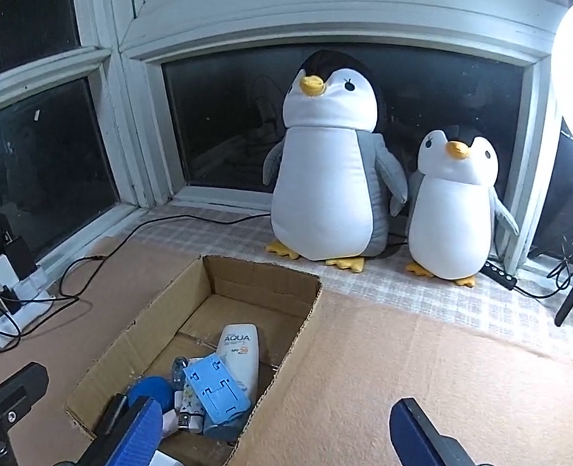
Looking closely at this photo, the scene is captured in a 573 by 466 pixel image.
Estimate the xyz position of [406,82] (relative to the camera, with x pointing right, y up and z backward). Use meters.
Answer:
(0.176, 0.233, -0.463)

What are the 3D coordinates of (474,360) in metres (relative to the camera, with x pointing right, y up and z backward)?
(0.216, -0.133, -0.332)

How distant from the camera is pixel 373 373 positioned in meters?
0.331

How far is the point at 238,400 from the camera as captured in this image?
10.39 inches

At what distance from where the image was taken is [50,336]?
0.407m

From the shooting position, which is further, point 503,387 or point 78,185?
point 78,185

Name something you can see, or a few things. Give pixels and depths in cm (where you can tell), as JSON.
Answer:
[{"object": "open cardboard box", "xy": [139, 331], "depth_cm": 33.9}, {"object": "white AQUA tube", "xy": [240, 353], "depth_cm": 32.5}, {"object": "round blue lid", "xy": [151, 388]}, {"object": "light blue plastic stand", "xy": [214, 387], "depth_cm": 27.8}, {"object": "white charger plug", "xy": [167, 465], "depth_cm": 21.5}]

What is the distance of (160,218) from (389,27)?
548 millimetres

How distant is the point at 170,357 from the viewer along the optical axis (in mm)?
361

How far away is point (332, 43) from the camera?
481 millimetres

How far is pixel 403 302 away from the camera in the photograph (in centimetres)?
42.5

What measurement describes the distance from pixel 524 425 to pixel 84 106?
0.866 m

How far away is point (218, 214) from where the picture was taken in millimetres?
670

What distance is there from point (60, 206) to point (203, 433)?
1.815ft

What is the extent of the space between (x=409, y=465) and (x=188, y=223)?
24.36 inches

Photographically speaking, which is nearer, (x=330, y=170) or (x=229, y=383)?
(x=229, y=383)

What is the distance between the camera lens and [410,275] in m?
0.471

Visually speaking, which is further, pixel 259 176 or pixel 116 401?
pixel 259 176
